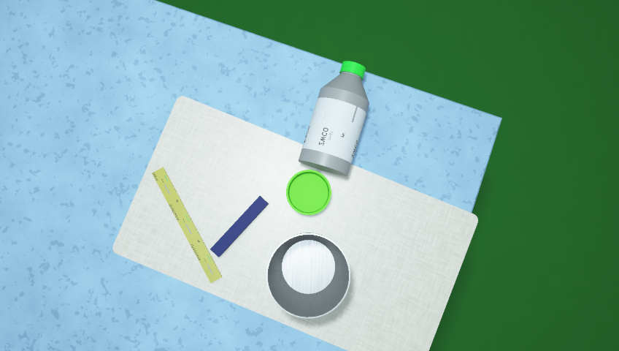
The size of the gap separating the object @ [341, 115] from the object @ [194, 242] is 155 mm.
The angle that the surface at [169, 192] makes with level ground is 0°.
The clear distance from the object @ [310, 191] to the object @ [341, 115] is 4 mm.
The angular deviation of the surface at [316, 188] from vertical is 90°.
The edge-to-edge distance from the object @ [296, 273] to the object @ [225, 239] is 52 mm.
